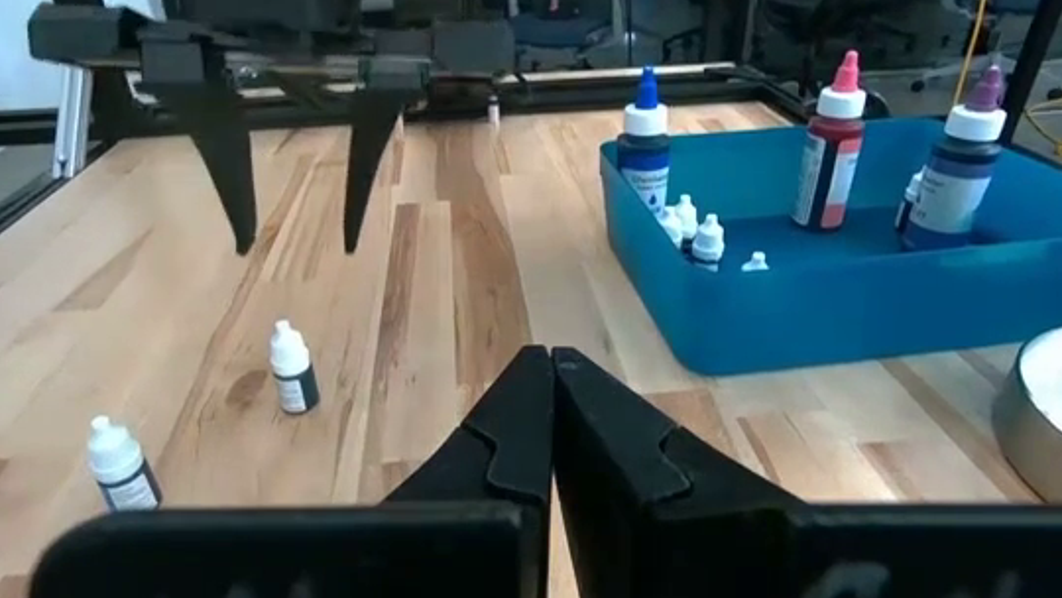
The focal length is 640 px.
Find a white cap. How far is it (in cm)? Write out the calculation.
Pixel: (290, 351)
Opposite edges: (290, 325), (290, 376)
Size in pixels = 376 - 325 = 51 px
True size ~ 2.5 cm
Depth = focal length * true size / size in pixels = 640 * 2.5 / 51 = 31.4 cm
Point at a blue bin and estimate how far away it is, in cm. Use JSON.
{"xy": [858, 299], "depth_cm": 30.4}
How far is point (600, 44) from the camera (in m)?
3.213
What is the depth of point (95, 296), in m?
0.423
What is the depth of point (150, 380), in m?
0.343
